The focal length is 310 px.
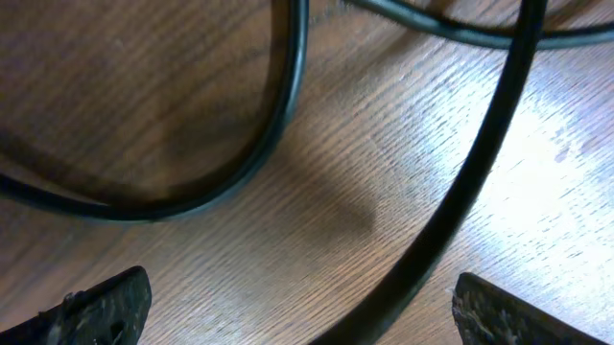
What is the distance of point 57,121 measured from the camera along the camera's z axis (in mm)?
94

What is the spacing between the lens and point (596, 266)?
5.54 inches

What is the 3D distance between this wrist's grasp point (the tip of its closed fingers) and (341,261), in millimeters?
34

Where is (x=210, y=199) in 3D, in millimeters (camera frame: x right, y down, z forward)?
(-32, 10, 107)

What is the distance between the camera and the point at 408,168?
0.369 ft

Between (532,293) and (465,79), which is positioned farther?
(532,293)

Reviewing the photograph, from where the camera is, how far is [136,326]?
0.287ft

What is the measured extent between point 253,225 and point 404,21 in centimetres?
8.4

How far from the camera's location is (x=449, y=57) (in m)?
0.10

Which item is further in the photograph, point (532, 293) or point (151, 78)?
point (532, 293)

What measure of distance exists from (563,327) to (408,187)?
0.198 ft

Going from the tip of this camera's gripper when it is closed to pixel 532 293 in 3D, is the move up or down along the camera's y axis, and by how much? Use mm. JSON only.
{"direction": "down", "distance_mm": 22}

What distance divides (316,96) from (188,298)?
94 millimetres

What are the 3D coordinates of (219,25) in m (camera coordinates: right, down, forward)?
(-0.024, -0.042, 0.089)

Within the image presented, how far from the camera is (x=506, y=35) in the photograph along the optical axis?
97 millimetres

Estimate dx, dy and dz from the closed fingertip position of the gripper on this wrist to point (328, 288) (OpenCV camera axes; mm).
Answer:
(10, 14, 36)

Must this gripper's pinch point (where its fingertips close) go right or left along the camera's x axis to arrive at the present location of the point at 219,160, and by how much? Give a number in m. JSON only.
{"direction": "left", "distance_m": 0.028}

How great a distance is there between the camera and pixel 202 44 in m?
0.09

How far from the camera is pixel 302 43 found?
91 mm

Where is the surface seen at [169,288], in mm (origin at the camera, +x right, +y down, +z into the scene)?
(-53, 46, 123)

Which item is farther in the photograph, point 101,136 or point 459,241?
point 459,241

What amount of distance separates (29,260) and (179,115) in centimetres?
8.0

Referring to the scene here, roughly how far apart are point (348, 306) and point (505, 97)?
10.0cm

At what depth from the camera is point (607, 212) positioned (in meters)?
0.13
